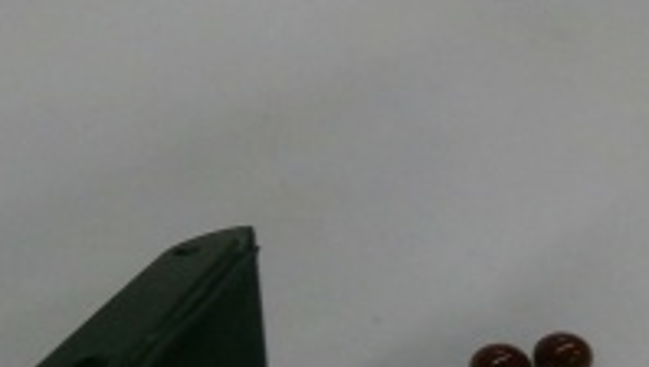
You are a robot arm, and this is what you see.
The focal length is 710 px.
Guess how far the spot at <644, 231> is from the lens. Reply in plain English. In this image, the depth of the spot at <644, 231> is roughly 15.3 cm.
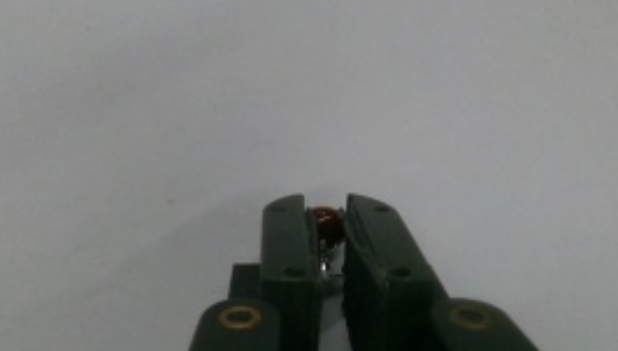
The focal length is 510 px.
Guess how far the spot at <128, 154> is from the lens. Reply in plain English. In this image, the depth of the spot at <128, 154> is roughly 12.4 cm.
